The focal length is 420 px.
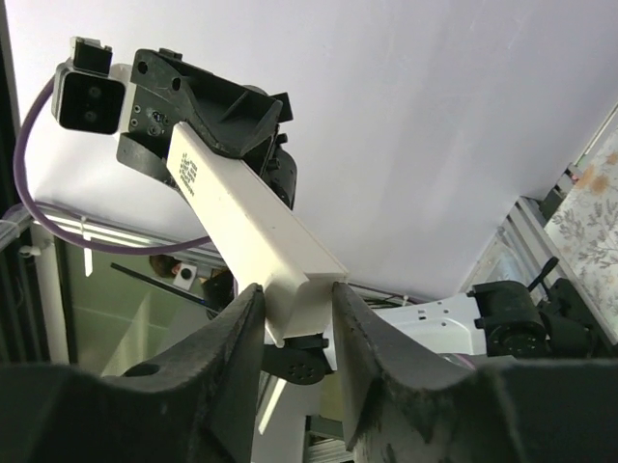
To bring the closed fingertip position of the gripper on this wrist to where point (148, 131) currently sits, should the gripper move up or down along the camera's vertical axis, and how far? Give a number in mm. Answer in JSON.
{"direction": "up", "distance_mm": 91}

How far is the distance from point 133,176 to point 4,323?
2834mm

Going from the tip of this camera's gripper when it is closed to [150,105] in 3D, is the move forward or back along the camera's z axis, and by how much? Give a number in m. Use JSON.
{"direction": "forward", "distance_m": 0.138}

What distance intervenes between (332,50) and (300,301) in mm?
585

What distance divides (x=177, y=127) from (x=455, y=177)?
2.014 ft

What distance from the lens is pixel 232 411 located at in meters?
0.072

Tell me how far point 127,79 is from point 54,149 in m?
0.611

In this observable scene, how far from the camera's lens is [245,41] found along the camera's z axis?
64.4cm

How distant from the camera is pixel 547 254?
0.649 m

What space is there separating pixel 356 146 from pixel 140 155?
1.625ft

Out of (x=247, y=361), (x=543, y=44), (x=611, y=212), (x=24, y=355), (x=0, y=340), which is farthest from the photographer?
(x=24, y=355)

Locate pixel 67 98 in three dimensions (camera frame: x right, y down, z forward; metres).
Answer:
(-0.168, -0.092, 0.286)

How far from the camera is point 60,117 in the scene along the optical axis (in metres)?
0.289

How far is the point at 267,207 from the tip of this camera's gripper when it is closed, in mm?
41

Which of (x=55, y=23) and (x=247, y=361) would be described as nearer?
(x=247, y=361)

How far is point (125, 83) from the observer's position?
0.985 feet

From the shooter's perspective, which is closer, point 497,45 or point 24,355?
point 497,45

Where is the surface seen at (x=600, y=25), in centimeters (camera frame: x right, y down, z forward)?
(41.0, -29.1, 59.3)

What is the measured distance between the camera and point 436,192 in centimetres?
76.9

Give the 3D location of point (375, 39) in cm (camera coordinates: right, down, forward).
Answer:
(9.9, -28.8, 62.7)

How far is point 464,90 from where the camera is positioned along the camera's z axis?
2.167ft

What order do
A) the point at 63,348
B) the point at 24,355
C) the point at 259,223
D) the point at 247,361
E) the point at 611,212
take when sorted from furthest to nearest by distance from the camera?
the point at 63,348 > the point at 24,355 > the point at 611,212 > the point at 259,223 > the point at 247,361

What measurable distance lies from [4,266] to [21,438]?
3.299 metres

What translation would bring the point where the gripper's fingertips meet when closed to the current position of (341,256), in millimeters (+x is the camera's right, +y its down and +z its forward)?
(70, 31, 723)

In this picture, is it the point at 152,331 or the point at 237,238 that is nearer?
the point at 237,238

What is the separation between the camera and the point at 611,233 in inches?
20.99

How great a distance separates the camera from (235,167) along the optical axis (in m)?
0.204
